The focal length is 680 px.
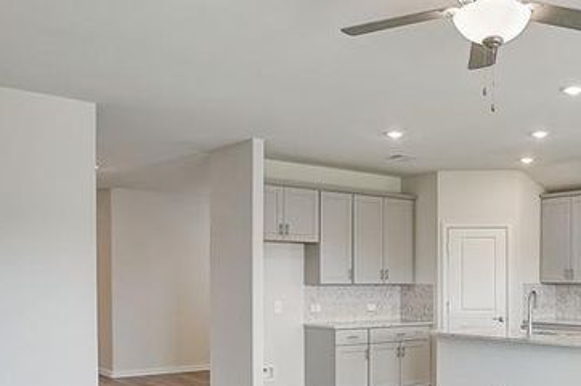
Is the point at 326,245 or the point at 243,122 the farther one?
the point at 326,245

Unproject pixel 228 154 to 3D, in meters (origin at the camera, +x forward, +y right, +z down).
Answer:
(7.04, -0.55, -0.34)

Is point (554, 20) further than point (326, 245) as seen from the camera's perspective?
No

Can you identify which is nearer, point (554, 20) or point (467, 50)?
point (554, 20)

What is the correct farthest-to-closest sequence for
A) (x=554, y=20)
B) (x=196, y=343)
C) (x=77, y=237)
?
(x=196, y=343) → (x=77, y=237) → (x=554, y=20)

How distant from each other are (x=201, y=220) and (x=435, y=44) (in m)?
7.53

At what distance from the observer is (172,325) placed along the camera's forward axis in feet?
34.0

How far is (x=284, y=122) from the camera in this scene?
233 inches

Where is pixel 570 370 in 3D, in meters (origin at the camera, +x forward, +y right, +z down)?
(4.95, 2.21, 1.40)

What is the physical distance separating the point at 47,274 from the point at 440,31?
11.0 ft

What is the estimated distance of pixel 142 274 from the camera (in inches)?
402

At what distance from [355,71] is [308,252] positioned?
3.76 metres

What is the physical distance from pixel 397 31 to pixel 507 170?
180 inches

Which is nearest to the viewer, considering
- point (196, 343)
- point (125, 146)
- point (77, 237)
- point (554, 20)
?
point (554, 20)

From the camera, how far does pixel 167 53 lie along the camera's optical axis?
427 cm

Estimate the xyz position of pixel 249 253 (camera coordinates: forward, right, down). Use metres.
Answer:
(6.48, -0.34, 0.59)

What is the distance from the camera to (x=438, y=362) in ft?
20.4

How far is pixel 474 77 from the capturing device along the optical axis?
172 inches

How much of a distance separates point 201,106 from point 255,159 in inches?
48.4

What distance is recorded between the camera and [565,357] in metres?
5.01

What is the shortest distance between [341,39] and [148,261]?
7.10 metres

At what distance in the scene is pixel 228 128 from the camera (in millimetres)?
6212

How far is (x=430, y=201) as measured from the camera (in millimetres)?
8100
